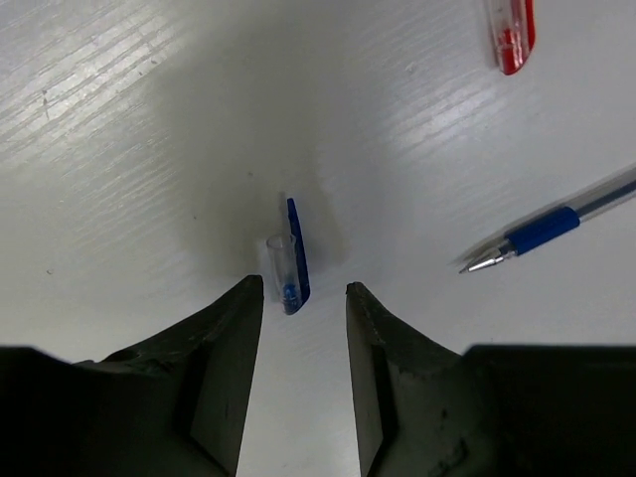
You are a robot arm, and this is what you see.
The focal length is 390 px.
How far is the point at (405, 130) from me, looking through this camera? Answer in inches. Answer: 5.4 inches
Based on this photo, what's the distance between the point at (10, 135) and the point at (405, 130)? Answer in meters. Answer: 0.122 meters
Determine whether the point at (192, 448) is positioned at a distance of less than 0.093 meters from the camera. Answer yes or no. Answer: yes
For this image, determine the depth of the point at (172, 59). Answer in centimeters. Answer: 11.0 centimeters
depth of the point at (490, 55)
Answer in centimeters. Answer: 12.8 centimeters
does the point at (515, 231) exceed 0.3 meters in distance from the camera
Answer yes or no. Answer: no
